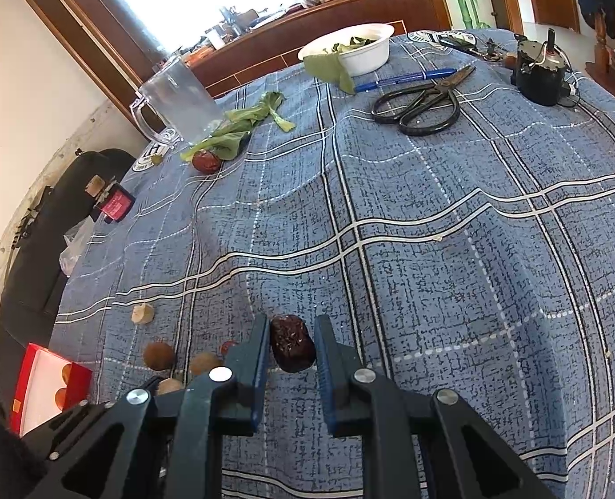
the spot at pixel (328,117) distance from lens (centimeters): 29
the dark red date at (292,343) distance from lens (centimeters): 11
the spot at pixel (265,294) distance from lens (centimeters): 17
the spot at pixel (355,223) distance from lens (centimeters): 17
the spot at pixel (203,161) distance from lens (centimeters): 31
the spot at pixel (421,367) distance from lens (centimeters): 12
